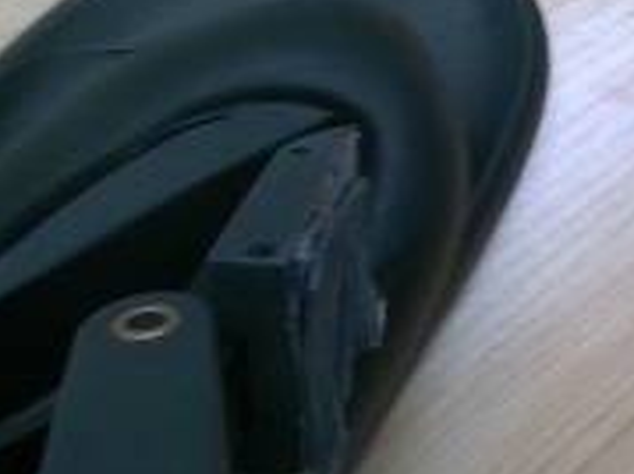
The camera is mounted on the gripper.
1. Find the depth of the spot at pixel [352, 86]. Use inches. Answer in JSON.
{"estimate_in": 6.4}
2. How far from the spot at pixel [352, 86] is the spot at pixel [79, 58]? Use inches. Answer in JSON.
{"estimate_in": 2.8}
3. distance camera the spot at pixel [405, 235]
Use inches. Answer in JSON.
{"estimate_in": 6.1}
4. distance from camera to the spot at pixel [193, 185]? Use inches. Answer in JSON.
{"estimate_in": 5.5}
